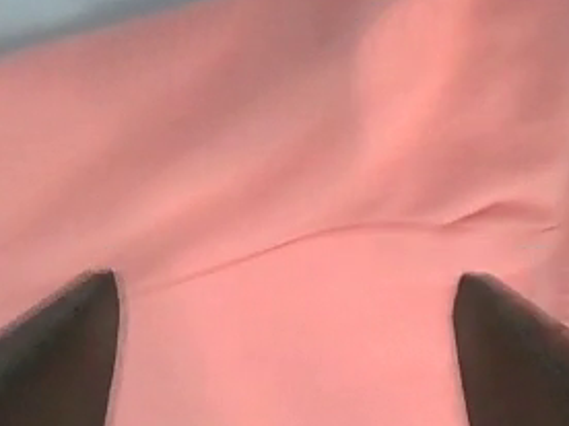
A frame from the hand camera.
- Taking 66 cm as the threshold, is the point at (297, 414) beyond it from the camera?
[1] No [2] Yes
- 1
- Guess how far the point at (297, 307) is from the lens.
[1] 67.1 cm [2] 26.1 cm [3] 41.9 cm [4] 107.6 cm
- 2
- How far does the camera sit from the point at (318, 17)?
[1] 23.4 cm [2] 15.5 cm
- 1
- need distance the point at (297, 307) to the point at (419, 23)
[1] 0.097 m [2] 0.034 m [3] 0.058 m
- 1
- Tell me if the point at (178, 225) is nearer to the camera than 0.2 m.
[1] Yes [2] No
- 2
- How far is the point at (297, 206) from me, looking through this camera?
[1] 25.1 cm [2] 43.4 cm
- 1
